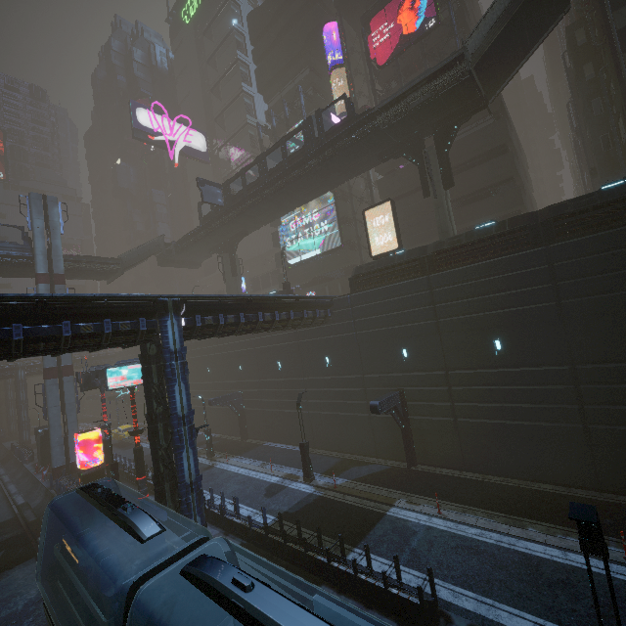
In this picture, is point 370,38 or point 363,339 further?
point 370,38

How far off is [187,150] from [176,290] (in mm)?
29327

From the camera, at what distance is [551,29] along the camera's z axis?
19.2 m

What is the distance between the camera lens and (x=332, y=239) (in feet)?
122

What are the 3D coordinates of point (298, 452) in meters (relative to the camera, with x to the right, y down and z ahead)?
(-1.18, 11.59, 26.02)

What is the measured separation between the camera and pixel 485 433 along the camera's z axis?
1770 cm

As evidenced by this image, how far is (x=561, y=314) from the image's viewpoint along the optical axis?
1563cm

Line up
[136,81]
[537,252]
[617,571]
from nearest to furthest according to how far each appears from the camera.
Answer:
[617,571], [537,252], [136,81]

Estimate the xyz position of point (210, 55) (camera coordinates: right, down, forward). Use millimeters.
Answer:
(-19584, -49381, 59969)

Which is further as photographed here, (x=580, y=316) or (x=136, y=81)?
(x=136, y=81)

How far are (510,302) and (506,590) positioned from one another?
12.3 m

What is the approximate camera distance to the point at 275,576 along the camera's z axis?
41.1ft

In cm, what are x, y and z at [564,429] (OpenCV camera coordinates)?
(1240, 575, 1541)

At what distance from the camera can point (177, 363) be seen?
14680 mm

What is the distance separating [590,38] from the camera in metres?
24.8

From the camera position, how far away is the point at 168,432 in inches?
639

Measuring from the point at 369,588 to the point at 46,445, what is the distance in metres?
37.7

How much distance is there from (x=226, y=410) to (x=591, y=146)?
41.7m

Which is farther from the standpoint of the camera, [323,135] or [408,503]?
[323,135]

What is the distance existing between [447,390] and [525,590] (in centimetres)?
985

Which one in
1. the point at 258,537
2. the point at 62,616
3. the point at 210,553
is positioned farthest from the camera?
the point at 258,537

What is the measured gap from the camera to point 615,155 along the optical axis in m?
24.1

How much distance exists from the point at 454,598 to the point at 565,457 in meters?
9.76
